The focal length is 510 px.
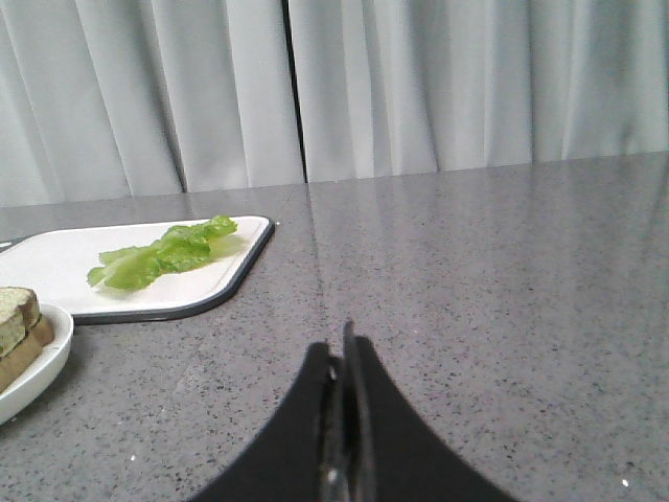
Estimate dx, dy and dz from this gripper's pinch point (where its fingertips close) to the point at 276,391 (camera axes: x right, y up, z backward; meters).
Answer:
(-0.034, -0.056, -0.180)

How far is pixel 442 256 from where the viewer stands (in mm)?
456

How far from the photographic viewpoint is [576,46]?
0.68 meters

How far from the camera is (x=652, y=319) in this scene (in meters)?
0.33

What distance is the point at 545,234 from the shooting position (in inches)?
18.95

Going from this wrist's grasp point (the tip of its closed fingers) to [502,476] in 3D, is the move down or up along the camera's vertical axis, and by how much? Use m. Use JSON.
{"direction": "down", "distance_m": 0.070}

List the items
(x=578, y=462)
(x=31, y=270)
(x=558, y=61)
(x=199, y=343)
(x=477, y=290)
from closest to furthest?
(x=578, y=462) < (x=199, y=343) < (x=477, y=290) < (x=31, y=270) < (x=558, y=61)

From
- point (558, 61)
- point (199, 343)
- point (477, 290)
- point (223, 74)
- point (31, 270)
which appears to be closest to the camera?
point (199, 343)

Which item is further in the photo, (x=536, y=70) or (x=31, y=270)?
(x=536, y=70)

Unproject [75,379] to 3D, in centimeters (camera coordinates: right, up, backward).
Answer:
(-16.3, -9.0, -33.2)

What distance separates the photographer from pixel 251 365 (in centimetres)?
32.5

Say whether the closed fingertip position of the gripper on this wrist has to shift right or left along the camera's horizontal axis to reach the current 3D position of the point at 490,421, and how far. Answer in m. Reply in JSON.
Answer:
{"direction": "right", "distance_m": 0.075}

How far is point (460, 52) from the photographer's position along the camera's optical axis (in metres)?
0.70

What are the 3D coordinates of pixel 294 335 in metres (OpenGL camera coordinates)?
(-0.025, -0.066, -0.355)

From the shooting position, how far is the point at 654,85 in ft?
2.26

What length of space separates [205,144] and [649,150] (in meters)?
0.64

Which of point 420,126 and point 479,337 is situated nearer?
point 479,337

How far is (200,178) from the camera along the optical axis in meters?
0.80

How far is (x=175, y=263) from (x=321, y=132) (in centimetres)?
35.8

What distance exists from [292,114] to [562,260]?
1.509 ft

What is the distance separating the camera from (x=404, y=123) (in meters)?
0.73

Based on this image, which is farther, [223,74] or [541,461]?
[223,74]

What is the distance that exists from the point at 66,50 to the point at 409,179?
1.728 feet

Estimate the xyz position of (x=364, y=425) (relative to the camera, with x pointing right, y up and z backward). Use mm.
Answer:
(5, -28, -79)

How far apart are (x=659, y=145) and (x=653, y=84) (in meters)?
0.09

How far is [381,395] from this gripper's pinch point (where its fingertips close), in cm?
3.0

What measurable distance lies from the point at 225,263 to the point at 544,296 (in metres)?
0.27
